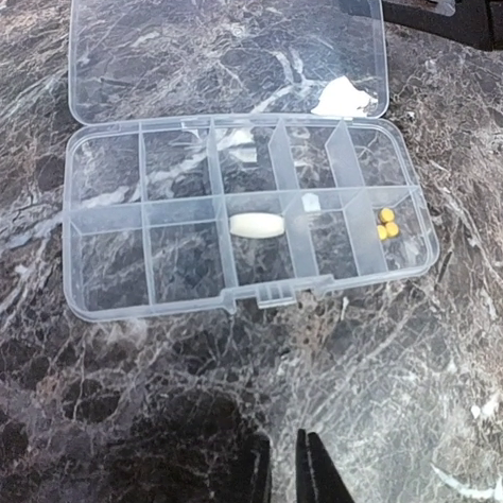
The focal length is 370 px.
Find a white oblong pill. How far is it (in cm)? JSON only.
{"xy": [255, 226], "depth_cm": 13.0}
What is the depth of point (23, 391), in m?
0.10
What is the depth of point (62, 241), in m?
0.11
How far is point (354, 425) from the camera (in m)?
0.12
